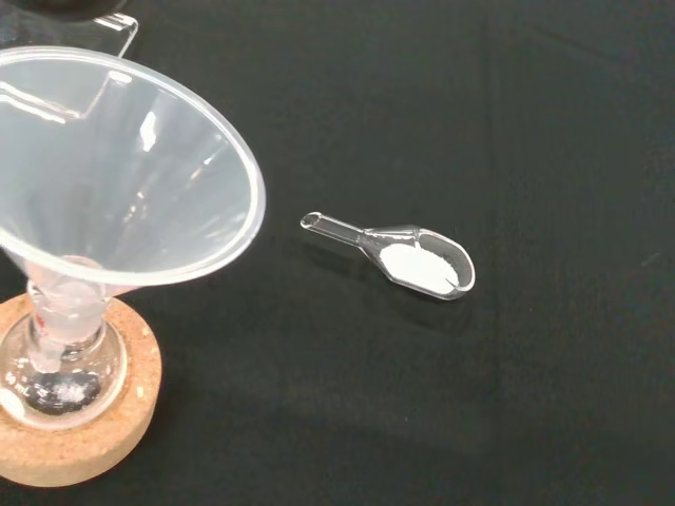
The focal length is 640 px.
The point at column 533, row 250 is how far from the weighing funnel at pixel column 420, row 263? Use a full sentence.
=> The 3D distance between the weighing funnel at pixel column 420, row 263 and the point at column 533, row 250 comes to 9.2 cm.
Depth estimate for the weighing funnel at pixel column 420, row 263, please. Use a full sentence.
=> The weighing funnel at pixel column 420, row 263 lies at roughly 38.9 cm from the camera.
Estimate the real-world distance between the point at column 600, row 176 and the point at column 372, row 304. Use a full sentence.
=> The 3D distance between the point at column 600, row 176 and the point at column 372, row 304 comes to 24.2 cm.
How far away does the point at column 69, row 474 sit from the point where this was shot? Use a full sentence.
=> From where the picture was taken, the point at column 69, row 474 is about 25.7 cm away.
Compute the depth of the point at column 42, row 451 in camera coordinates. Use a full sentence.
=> By my estimate, the point at column 42, row 451 is 24.7 cm from the camera.
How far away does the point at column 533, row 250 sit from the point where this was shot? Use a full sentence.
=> Seen from the camera, the point at column 533, row 250 lies at a depth of 43.3 cm.
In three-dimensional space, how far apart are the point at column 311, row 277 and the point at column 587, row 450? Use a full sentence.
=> The estimated distance from the point at column 587, row 450 to the point at column 311, row 277 is 18.1 cm.
